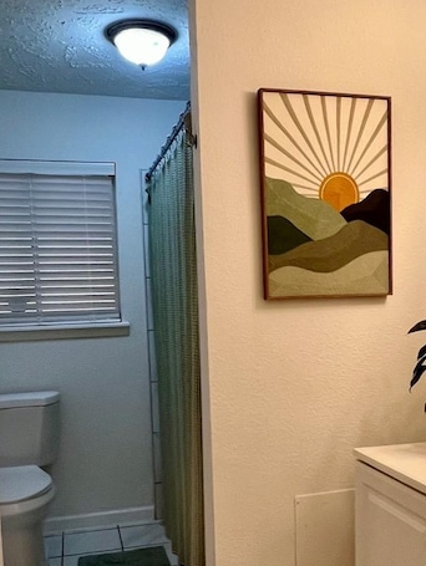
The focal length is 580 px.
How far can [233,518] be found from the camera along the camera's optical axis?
187 cm

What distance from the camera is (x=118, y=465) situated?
324 cm

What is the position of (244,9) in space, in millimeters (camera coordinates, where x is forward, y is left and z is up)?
(1957, -104, 835)

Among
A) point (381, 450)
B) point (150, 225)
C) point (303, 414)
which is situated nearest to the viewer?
point (381, 450)

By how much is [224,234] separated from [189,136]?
1.19ft

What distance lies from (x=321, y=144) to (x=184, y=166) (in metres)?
0.50

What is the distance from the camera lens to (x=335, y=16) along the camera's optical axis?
6.67ft

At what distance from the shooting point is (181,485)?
98.9 inches

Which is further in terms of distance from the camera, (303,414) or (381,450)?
(303,414)

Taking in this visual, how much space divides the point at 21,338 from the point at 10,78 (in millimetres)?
1268

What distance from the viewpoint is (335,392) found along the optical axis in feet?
6.50

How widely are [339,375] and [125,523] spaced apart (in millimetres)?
1864

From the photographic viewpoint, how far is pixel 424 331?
2.06 meters

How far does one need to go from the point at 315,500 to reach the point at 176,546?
105 cm

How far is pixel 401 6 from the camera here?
2083 mm

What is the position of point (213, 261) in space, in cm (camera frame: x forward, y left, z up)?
(189, 0, 6)

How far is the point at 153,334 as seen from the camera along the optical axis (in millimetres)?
3283

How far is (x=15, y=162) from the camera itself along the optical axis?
3.19m

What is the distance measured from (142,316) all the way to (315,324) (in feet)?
5.06

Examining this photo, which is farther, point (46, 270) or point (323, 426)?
point (46, 270)

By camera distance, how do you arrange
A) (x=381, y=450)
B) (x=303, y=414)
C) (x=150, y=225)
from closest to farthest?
1. (x=381, y=450)
2. (x=303, y=414)
3. (x=150, y=225)

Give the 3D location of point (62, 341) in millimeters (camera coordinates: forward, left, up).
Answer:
(3213, 811, -328)

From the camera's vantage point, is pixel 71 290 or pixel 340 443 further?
pixel 71 290
